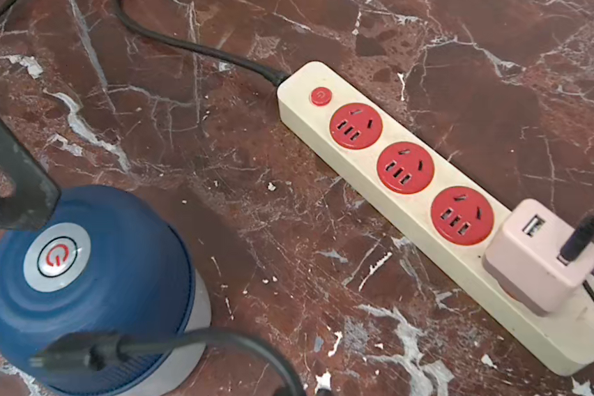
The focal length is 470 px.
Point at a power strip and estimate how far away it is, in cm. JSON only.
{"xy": [442, 210], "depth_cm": 29.0}
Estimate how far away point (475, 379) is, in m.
0.27
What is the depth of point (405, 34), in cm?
41.2
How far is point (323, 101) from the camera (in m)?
0.34
